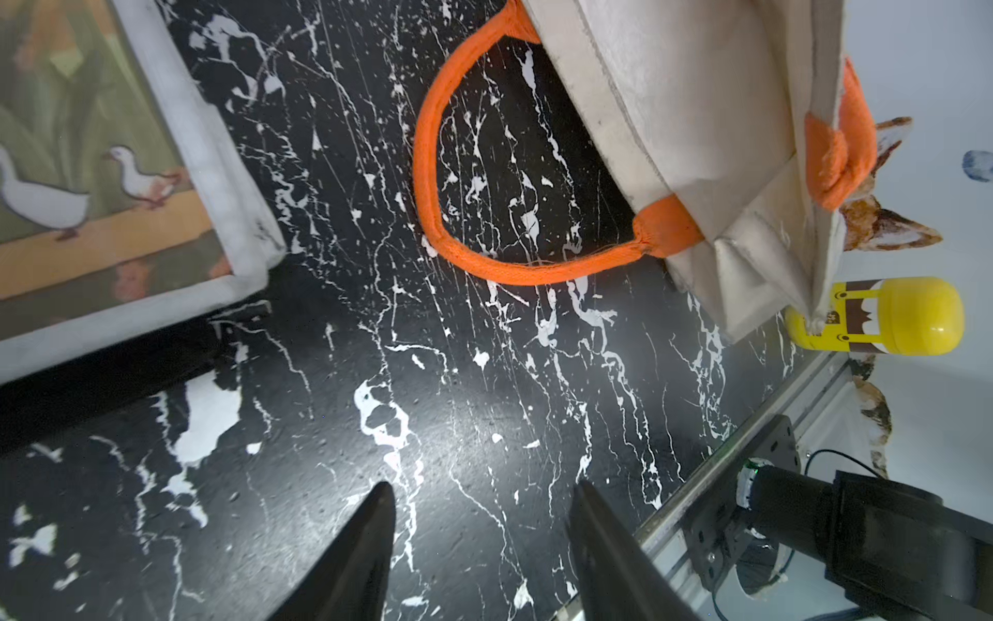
If the camera turned toward the canvas bag @ [691, 76] and badly overshot, from which edge of the view would the canvas bag @ [691, 76] leave, right or left? Left
Was the camera aimed too far right to have the canvas bag @ [691, 76] centred? No
